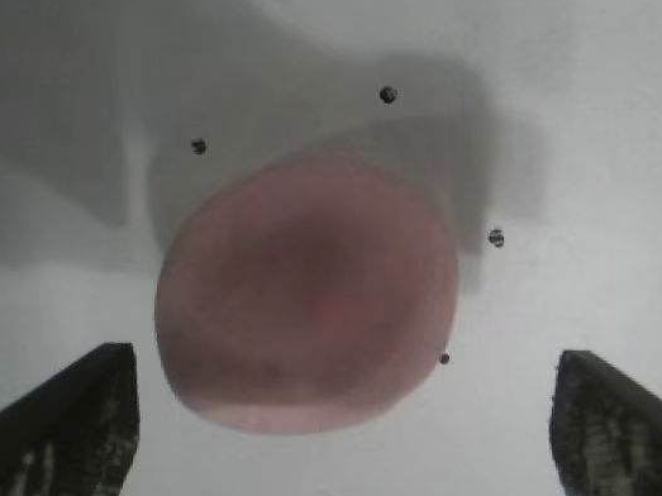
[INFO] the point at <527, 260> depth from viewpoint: 6.3 in
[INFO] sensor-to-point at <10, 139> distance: 6.4 in
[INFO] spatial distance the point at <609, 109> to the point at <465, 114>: 1.3 in
